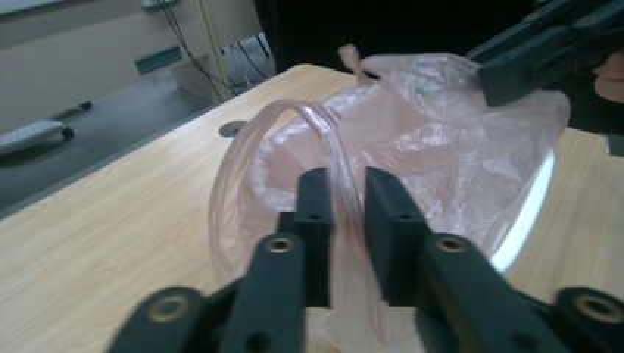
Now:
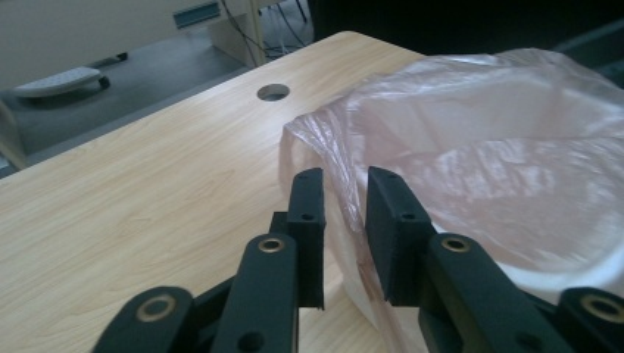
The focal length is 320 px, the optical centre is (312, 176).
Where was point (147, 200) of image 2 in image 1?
[113, 248]
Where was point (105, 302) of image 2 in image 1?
out of view
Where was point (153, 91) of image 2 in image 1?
[120, 138]
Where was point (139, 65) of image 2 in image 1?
[103, 113]
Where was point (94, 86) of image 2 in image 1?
[57, 138]
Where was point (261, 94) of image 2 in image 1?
[223, 132]
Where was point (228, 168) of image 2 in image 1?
[194, 206]
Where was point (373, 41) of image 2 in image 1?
[327, 72]
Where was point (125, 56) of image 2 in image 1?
[89, 105]
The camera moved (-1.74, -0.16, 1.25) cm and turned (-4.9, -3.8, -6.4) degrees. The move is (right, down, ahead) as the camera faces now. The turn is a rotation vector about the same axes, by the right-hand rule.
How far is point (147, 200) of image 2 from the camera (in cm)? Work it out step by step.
Match in image 1: (113, 248)
Lens distortion: small
With the camera's turn undone = (113, 248) rotated by (4.9, 3.8, 6.4) degrees = (139, 197)
Shift in x = 139 - 147 = -8 px, too small to triangulate
Depth by eye: about 34.0 cm
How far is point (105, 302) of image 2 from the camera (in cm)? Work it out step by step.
Match in image 1: out of view, so can't triangulate
Depth by eye: about 26.2 cm
